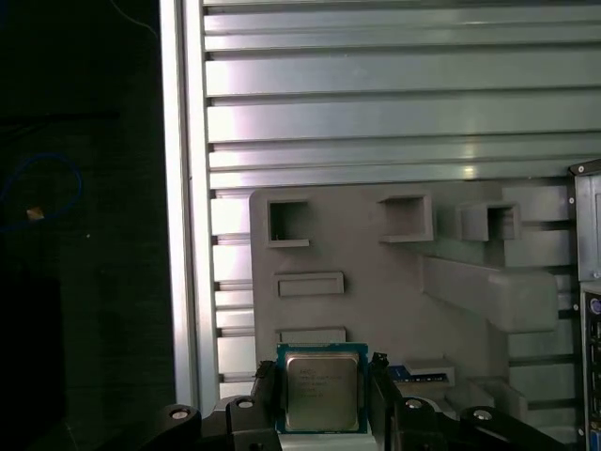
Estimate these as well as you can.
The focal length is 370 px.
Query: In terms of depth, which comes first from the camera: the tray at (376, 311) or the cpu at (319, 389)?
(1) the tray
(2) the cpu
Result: 2
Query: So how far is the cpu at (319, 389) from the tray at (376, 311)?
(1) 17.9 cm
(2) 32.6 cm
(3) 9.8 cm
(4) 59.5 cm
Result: 1
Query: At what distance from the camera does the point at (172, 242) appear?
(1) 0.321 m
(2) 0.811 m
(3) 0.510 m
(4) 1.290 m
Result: 1
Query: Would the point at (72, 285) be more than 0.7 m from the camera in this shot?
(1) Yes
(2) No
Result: 1
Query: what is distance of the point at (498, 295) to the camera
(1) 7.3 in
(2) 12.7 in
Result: 1
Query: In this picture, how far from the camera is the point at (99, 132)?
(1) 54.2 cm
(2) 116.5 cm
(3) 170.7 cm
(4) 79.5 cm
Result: 2
